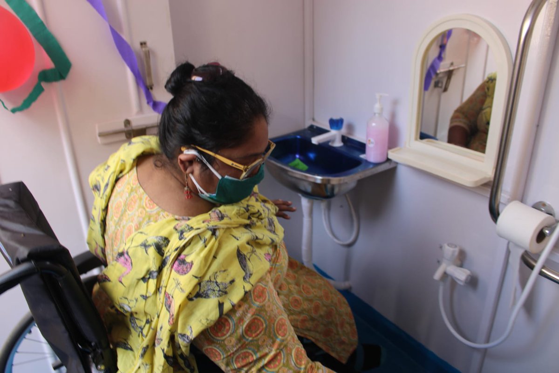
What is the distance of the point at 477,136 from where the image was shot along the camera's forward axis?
1312mm

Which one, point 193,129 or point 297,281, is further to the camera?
point 297,281

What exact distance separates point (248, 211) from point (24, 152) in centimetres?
78

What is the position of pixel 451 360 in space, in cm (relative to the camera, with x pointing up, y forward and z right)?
(-68, 160, 67)

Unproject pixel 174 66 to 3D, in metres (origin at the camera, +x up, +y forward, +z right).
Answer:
(0.43, 1.47, -0.38)

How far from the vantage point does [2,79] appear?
3.72 feet

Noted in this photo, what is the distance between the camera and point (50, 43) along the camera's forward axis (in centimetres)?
121

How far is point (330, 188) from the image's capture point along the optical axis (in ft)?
4.89

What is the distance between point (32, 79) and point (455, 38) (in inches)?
51.7

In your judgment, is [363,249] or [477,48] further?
[363,249]

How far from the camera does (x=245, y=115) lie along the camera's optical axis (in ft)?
3.02

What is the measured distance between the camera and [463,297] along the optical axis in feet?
4.82

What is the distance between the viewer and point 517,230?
1.05 meters

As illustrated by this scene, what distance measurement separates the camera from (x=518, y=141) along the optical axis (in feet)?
3.67

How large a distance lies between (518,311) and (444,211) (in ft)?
1.33

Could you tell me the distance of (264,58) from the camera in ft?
5.86

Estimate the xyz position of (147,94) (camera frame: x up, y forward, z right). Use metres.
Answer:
(0.32, 1.42, -0.46)

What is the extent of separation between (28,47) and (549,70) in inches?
55.5

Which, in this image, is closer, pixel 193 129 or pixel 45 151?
pixel 193 129

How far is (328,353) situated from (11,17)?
1.31 metres

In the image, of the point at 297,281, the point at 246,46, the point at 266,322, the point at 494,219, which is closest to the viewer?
the point at 266,322

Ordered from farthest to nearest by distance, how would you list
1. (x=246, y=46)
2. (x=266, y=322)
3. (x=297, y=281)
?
(x=246, y=46) → (x=297, y=281) → (x=266, y=322)

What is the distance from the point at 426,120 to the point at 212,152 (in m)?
0.87
